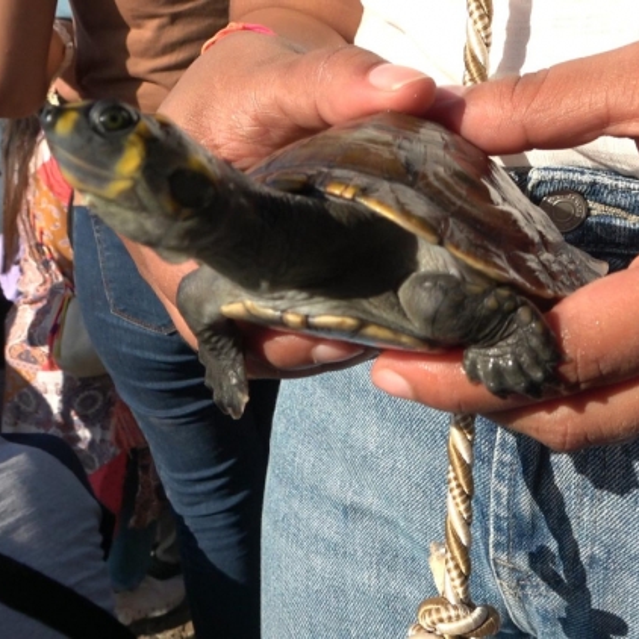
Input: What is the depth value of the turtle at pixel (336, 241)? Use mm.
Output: 327 millimetres
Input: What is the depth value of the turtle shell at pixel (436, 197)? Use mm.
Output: 335 millimetres
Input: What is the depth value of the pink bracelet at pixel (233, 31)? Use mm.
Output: 424 millimetres
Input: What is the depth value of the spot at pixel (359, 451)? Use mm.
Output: 397 millimetres
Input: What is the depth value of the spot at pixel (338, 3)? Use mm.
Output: 458 millimetres
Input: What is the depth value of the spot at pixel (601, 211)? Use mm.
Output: 332 millimetres
